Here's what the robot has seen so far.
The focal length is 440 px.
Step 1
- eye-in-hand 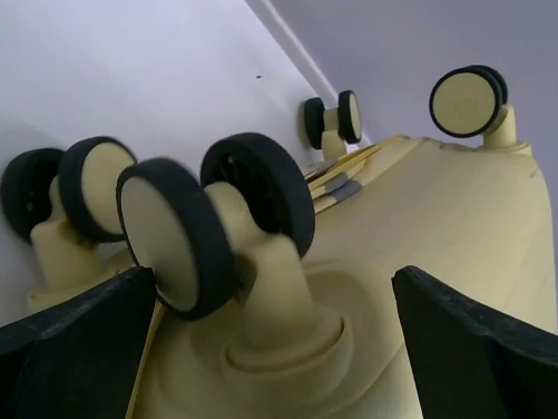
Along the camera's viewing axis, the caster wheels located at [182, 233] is 12.4 centimetres out.
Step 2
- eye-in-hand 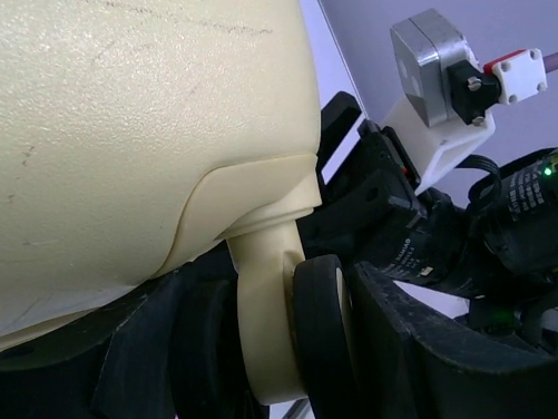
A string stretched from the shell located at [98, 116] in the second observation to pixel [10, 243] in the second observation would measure 2.9 centimetres.
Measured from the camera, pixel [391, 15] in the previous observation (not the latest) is 42.2 centimetres away.
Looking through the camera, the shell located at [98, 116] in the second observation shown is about 7.6 centimetres away.
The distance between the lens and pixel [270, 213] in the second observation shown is 13.0 centimetres.
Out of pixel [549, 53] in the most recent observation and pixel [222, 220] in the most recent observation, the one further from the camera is pixel [549, 53] in the most recent observation.
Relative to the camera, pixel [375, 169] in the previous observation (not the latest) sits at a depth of 29.4 centimetres.
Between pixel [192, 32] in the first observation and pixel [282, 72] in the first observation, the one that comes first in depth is pixel [192, 32] in the first observation.
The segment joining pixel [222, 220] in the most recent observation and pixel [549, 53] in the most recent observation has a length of 56.9 centimetres.
